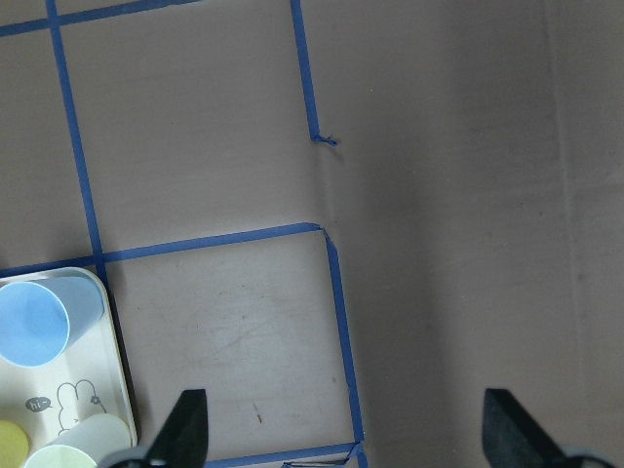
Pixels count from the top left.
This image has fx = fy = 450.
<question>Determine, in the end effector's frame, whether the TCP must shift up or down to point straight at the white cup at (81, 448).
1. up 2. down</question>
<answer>2</answer>
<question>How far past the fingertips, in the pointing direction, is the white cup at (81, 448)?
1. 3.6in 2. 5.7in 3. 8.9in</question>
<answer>3</answer>
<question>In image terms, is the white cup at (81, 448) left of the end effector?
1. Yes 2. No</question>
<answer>1</answer>
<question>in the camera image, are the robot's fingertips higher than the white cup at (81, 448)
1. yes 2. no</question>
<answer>1</answer>
